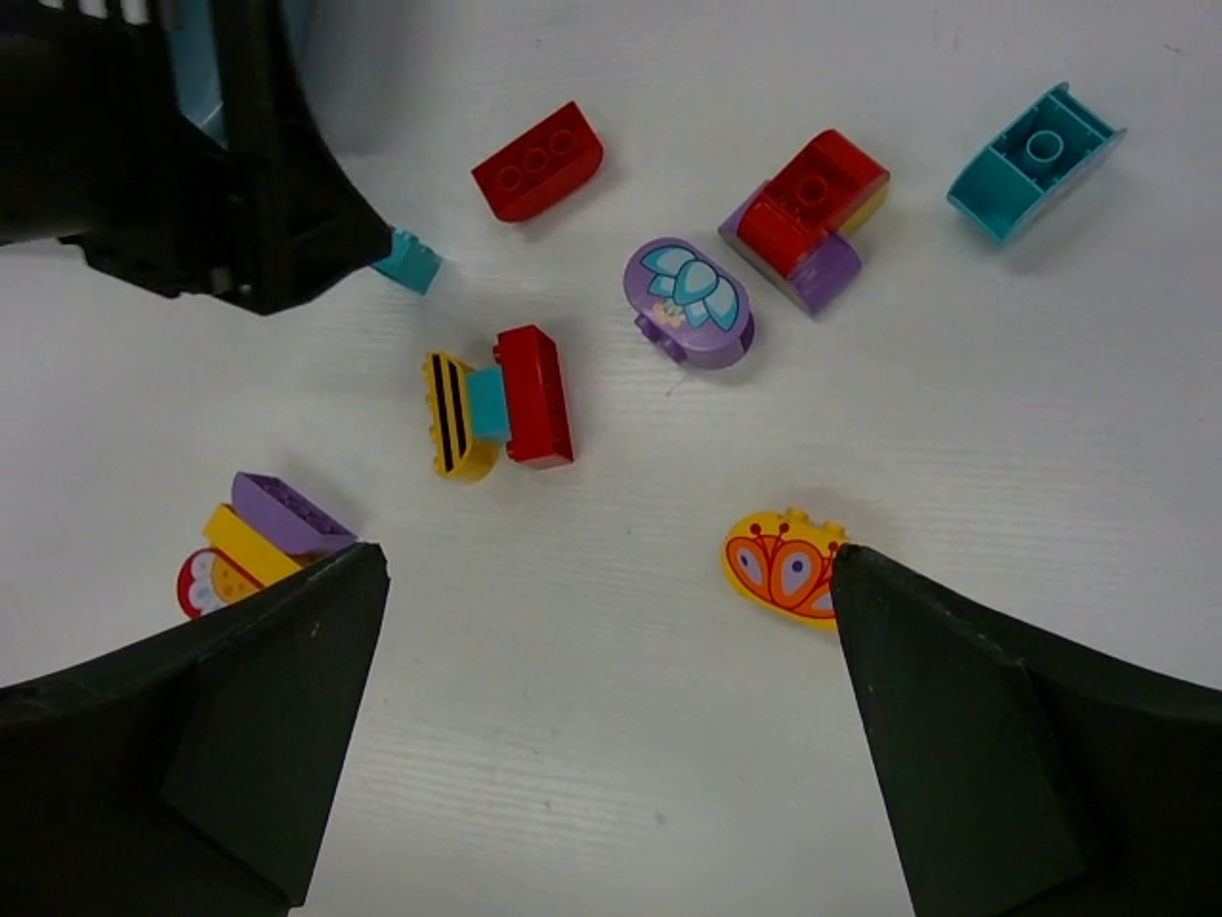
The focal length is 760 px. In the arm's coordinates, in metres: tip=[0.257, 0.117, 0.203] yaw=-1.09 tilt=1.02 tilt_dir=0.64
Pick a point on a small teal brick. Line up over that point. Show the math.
Small teal brick: pixel (485, 383)
Going straight down, the gripper lands at: (717, 563)
Error right in the picture ≈ -0.106 m
Error up in the picture ≈ 0.085 m
Picture right, in the arm's axes = (cos(yaw), sin(yaw)) = (cos(-1.09), sin(-1.09)) = (0.462, -0.887)
Picture up, in the arm's axes = (-sin(yaw), cos(yaw)) = (0.887, 0.462)
Move = error right × picture right + error up × picture up = -0.106 × (0.462, -0.887) + 0.085 × (0.887, 0.462) = (0.026, 0.133) m
New position = tip + move = (0.257, 0.117) + (0.026, 0.133) = (0.283, 0.250) m
Distance to move = √(0.026² + 0.133²) = 0.136 m
Lined up already (within 0.02 m)? 0.136 ≥ 0.02, so no
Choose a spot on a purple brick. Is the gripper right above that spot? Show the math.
Purple brick: pixel (264, 501)
Going straight down, the gripper lands at: (717, 563)
Error right in the picture ≈ -0.226 m
Error up in the picture ≈ 0.032 m
Picture right, in the arm's axes = (cos(yaw), sin(yaw)) = (cos(-1.09), sin(-1.09)) = (0.462, -0.887)
Picture up, in the arm's axes = (-sin(yaw), cos(yaw)) = (0.887, 0.462)
Move = error right × picture right + error up × picture up = -0.226 × (0.462, -0.887) + 0.032 × (0.887, 0.462) = (-0.076, 0.215) m
New position = tip + move = (0.257, 0.117) + (-0.076, 0.215) = (0.181, 0.332) m
Distance to move = √((-0.076)² + 0.215²) = 0.228 m
Lined up (within 0.02 m)? 0.228 ≥ 0.02, so no
